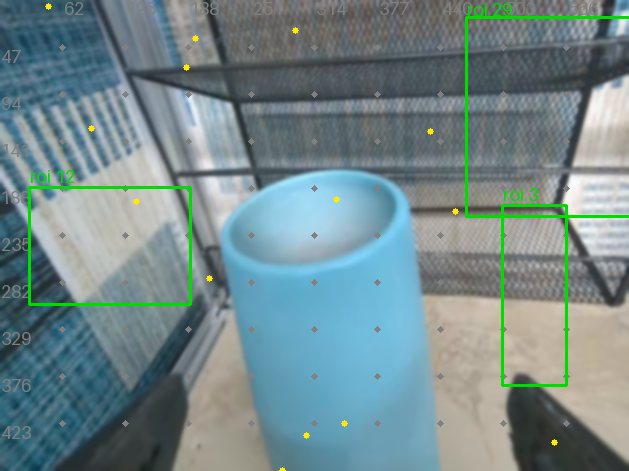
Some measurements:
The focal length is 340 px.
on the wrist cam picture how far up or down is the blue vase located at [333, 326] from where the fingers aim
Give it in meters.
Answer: Go 0.008 meters up.
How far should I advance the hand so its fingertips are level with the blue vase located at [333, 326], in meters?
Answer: Roughly 0.016 meters ahead of the tips.
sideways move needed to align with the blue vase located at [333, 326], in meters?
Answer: It's 0.002 meters left.
